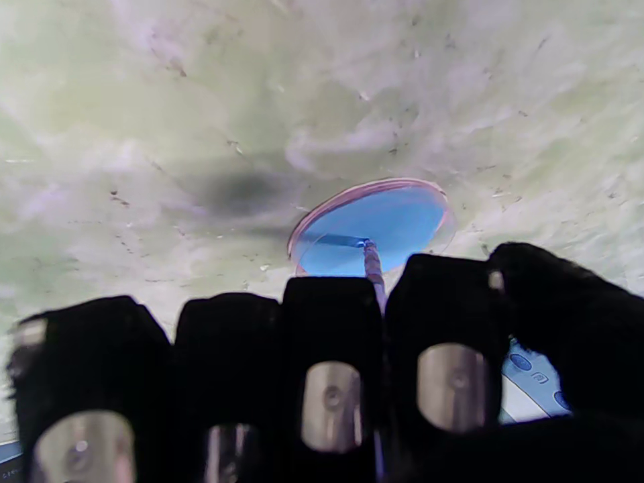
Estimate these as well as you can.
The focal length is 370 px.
the round blue-lined culture dish @ column 373, row 225 observed depth: 18.6 cm.
distance from the round blue-lined culture dish @ column 373, row 225 to pixel column 589, row 290: 10.5 cm.
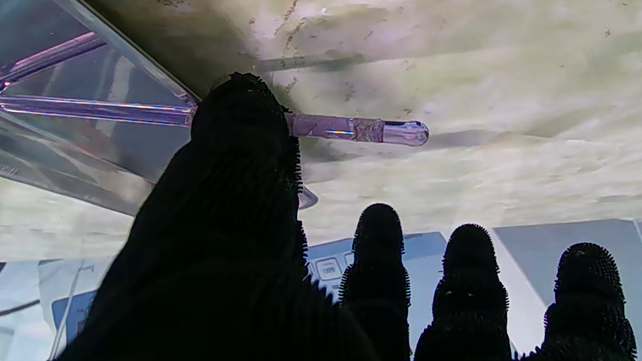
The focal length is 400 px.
pixel column 358, row 49 observed depth: 13.0 cm.
distance from pixel column 358, row 49 to pixel column 300, row 79: 2.8 cm.
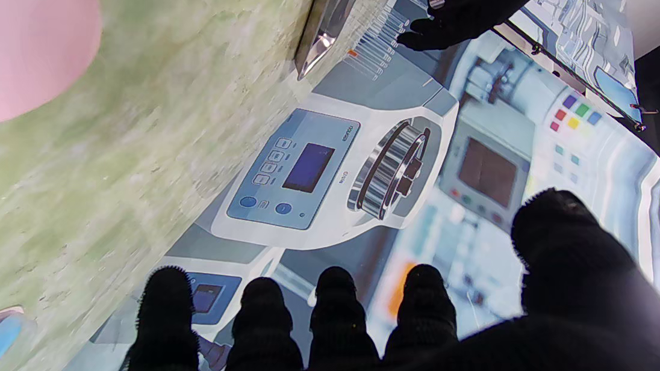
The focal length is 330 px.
the pink paper disc @ column 11, row 37 observed depth: 10.5 cm.
distance from pixel column 224, row 19 to the pink paper disc @ column 11, row 37: 14.1 cm.
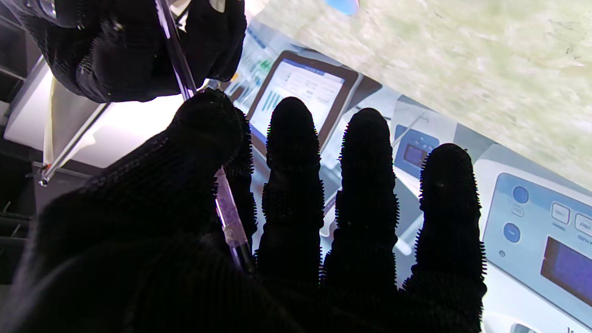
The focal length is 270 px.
pixel column 378, row 201 observed depth: 11.1 cm.
distance from pixel column 262, row 37 to pixel column 87, row 158: 315.5 cm.
